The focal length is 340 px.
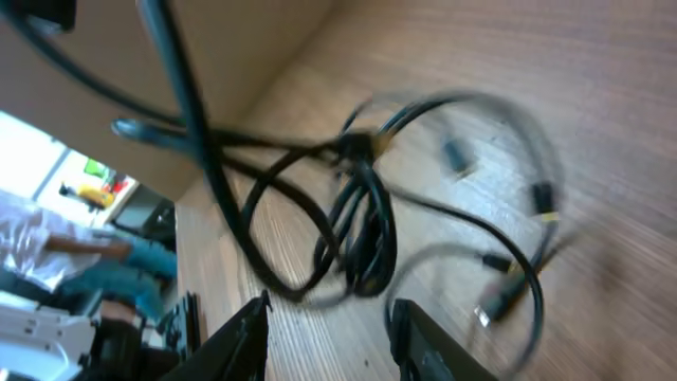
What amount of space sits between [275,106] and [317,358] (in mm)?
572

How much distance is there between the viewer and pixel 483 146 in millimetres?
366

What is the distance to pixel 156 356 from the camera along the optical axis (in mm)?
486

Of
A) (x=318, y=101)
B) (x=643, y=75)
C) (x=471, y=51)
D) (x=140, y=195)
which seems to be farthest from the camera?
(x=140, y=195)

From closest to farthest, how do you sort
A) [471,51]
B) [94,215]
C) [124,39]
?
[471,51], [124,39], [94,215]

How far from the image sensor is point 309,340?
15.83 inches

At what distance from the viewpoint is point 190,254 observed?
0.732 m

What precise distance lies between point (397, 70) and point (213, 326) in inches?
19.80

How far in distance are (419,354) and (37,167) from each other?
2.770 m

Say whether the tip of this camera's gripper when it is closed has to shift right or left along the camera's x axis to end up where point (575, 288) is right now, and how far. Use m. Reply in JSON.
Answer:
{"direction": "right", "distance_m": 0.180}

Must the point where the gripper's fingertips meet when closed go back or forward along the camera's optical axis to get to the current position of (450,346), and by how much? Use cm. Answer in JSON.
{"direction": "back", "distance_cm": 2.9}

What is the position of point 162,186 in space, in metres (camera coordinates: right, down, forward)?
(-0.462, -0.008, 0.915)

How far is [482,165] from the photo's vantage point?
0.356 metres

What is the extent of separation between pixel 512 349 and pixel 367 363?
5.45 inches

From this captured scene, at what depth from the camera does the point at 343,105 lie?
0.596 meters

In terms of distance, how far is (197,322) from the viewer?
58.2 cm

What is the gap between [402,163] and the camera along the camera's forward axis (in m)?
0.435

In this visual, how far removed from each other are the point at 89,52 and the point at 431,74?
27.40 inches

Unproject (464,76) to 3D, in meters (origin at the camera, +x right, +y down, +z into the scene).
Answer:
(0.164, -0.143, 0.432)

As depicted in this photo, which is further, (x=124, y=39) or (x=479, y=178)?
(x=124, y=39)

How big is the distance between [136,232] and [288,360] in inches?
91.92

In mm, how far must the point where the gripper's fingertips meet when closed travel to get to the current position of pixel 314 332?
336

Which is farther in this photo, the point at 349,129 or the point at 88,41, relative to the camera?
the point at 88,41

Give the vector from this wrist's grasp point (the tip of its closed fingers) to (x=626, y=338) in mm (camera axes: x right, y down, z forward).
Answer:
(192, 62, 128)

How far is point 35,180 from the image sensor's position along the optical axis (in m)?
2.139

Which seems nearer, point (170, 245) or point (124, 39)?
point (124, 39)

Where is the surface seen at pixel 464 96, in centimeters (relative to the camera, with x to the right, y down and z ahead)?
(15.8, -11.3, 41.5)
